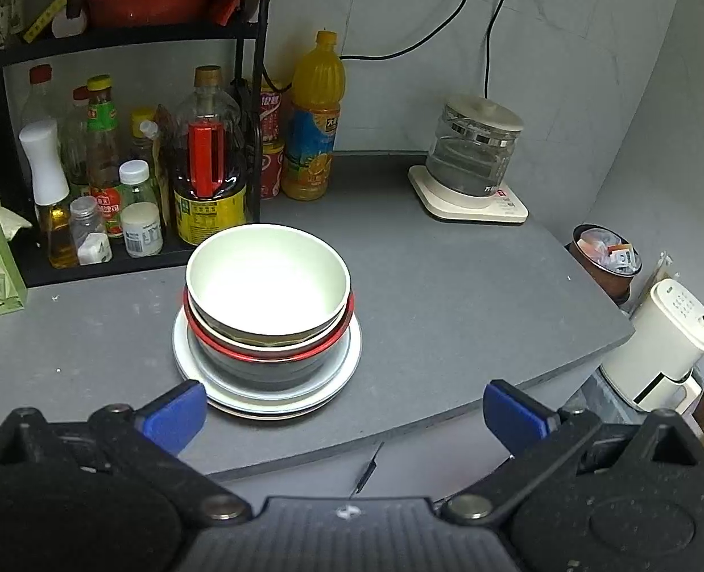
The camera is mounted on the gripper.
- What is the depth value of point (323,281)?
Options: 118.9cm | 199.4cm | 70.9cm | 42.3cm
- 42.3cm
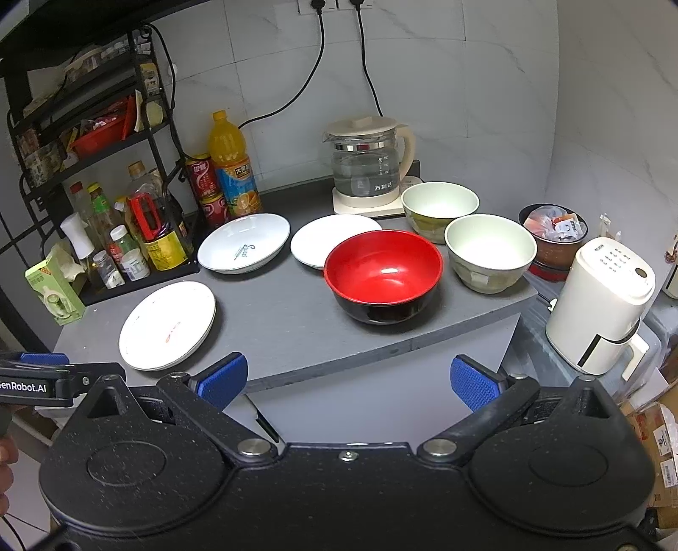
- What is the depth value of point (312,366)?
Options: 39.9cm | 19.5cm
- 39.9cm
